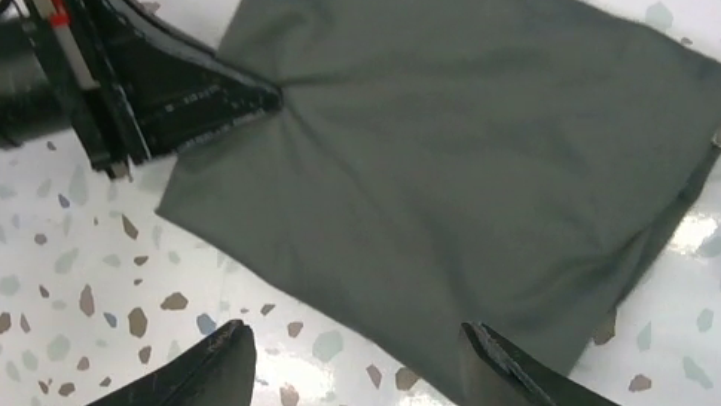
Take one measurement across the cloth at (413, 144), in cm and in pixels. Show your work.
Actual size ≈ 25.6 cm
Opposite edges: (220, 46), (648, 263)
Size in pixels = √((648 - 220)² + (263 - 46)²) = 480 px
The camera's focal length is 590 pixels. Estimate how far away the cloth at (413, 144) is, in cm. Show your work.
Distance = focal length × actual size / size in pixels = 590 × 25.6 / 480 = 31.5 cm
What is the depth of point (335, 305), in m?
0.33
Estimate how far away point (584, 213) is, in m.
0.28
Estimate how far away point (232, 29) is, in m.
0.33
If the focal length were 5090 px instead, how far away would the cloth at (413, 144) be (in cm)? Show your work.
Distance = focal length × actual size / size in pixels = 5090 × 25.6 / 480 = 271.5 cm
